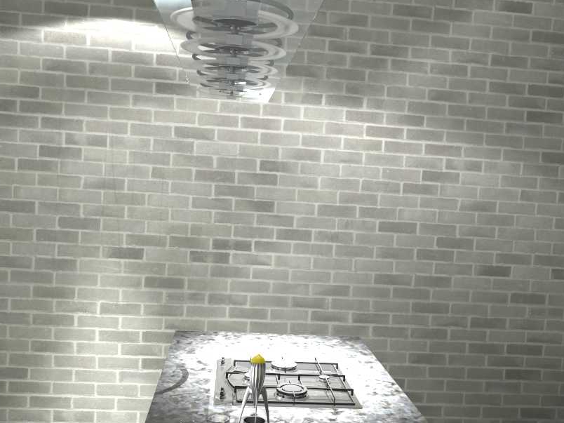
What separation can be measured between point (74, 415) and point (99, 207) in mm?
1332

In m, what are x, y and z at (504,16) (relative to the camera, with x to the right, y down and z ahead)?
(1.46, -1.28, 4.06)

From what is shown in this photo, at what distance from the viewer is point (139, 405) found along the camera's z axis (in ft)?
13.1

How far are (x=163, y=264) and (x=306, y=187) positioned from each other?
3.40 ft

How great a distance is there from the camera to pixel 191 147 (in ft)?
12.9

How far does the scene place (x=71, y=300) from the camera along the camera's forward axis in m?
3.93

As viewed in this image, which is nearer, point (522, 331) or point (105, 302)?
point (105, 302)

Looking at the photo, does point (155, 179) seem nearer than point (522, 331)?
Yes

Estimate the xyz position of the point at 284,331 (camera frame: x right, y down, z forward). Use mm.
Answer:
(16, 783, 4062)

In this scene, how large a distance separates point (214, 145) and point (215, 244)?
2.07 ft

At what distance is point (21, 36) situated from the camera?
3.81m

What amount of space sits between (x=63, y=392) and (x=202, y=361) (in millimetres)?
1865

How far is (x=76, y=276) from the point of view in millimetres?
3922

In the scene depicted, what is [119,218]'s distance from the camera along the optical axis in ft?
12.9

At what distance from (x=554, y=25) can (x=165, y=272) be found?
3.02 metres

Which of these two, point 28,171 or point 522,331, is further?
point 522,331

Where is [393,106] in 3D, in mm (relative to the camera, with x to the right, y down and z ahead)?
(723, -684, 4035)

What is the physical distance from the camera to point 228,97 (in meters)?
2.41

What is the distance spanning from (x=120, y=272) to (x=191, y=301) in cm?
49

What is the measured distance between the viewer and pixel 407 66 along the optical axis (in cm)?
403

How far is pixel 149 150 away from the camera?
12.9ft
